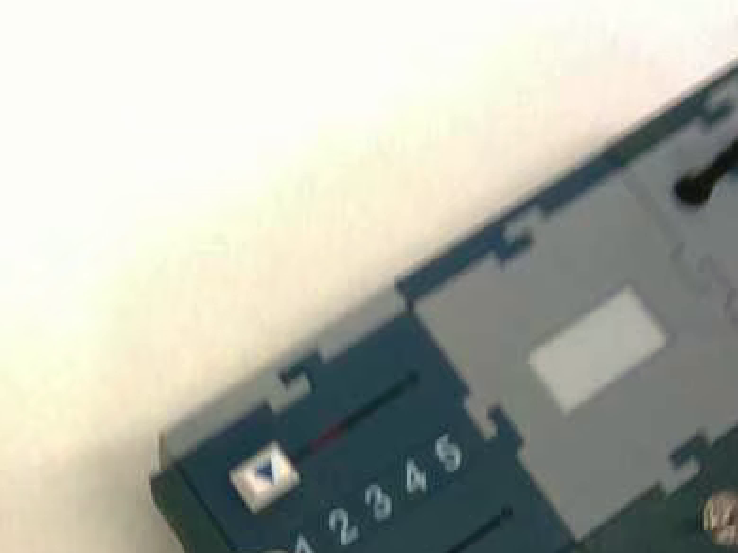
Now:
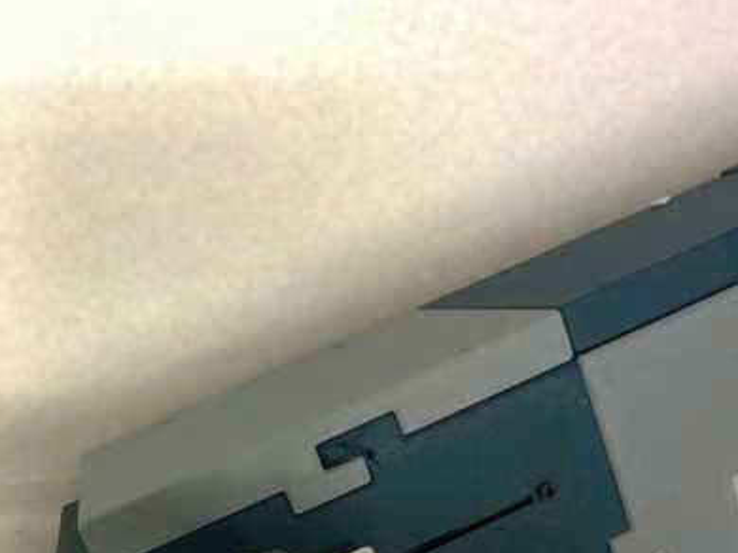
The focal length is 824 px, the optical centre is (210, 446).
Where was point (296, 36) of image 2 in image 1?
[244, 206]
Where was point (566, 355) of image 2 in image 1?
[403, 304]
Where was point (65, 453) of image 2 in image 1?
[149, 470]
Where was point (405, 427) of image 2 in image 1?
[325, 359]
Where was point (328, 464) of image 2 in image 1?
[288, 385]
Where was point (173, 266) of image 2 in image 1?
[196, 345]
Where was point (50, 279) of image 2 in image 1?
[124, 366]
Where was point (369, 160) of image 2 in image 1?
[304, 264]
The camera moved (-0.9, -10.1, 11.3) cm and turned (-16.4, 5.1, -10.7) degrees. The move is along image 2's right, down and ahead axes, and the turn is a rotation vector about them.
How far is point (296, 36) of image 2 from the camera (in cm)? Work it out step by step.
Same point in image 1: (244, 206)
Lens distortion: small
With the camera's turn undone = (244, 206) rotated by (16.4, -5.1, 10.7) degrees = (244, -74)
Parallax in y = -74 - 36 = -110 px
Pixels from centre = -74 - 446 = -520 px
Depth = (focal length * move down - pixels from centre * move ahead) / parallax = (824 * (-10.1) - (-520) * 11.3) / (-110) = (-8322.4 - (-5876)) / (-110) = -2446.4 / (-110) = 22.2 cm
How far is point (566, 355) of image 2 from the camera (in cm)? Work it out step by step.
Same point in image 1: (403, 304)
Lens distortion: small
With the camera's turn undone = (403, 304) rotated by (16.4, -5.1, 10.7) degrees = (388, 84)
Parallax in y = 84 - 355 = -271 px
Pixels from centre = 84 - 446 = -362 px
Depth = (focal length * move down - pixels from centre * move ahead) / parallax = (824 * (-10.1) - (-362) * 11.3) / (-271) = (-8322.4 - (-4090.6)) / (-271) = -4231.8 / (-271) = 15.6 cm
